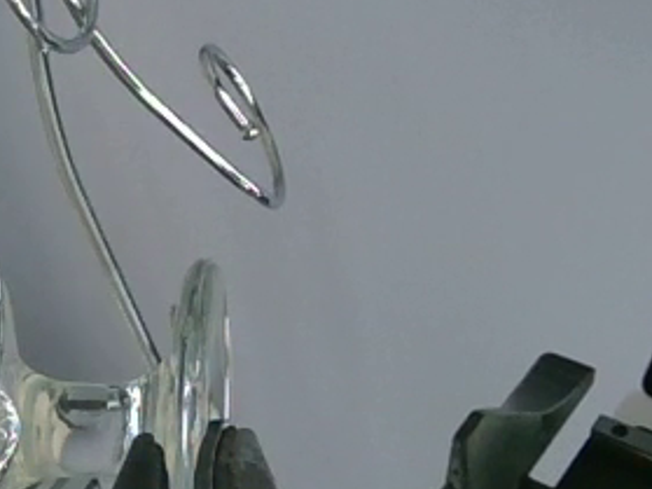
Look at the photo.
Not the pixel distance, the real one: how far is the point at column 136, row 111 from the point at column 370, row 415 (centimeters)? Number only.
29.4
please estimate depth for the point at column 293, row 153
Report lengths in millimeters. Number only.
740
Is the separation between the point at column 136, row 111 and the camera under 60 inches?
yes
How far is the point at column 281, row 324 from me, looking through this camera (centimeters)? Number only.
78.1
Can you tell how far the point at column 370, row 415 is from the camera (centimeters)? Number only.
79.2
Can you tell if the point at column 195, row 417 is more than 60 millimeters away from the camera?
yes
